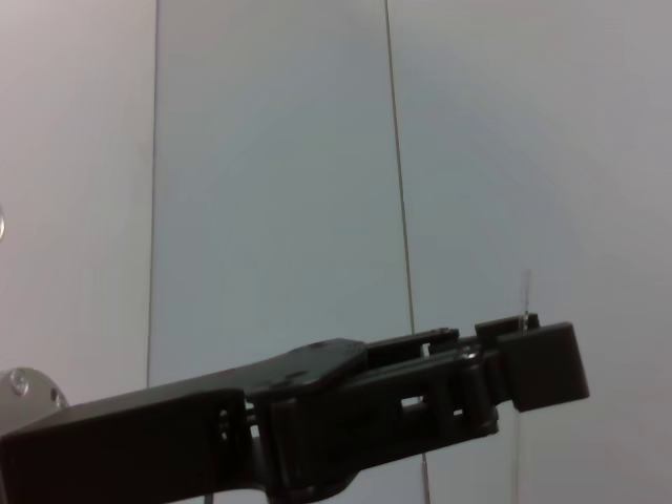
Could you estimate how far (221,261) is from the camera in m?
0.720

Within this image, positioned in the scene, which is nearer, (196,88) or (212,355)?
(212,355)

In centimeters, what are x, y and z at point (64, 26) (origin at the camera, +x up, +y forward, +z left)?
(27.1, 76.8, 33.3)

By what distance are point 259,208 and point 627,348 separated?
0.401 m

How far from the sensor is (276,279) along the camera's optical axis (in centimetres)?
65.9

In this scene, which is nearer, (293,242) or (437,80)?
(437,80)

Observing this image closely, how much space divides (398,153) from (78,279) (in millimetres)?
397

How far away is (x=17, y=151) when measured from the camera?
0.697 meters

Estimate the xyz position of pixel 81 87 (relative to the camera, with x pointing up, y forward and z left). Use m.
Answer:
(0.200, 0.773, 0.315)

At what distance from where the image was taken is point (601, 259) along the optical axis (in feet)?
1.491

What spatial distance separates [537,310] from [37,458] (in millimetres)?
395

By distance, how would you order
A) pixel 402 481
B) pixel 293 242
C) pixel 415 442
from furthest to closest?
1. pixel 293 242
2. pixel 402 481
3. pixel 415 442

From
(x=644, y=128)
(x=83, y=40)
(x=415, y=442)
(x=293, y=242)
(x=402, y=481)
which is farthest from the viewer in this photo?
(x=83, y=40)

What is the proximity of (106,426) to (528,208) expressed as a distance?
1.339 feet

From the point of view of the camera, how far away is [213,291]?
0.720 meters

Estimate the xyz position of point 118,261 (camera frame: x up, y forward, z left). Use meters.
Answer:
(-0.010, 0.769, 0.270)

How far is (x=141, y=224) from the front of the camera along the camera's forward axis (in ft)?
2.639

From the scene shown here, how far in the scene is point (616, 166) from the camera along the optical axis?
0.459 m

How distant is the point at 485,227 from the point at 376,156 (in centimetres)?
13.9

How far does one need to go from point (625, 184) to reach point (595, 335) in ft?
0.357

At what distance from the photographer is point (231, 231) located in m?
0.719

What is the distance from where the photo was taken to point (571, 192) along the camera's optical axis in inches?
18.75
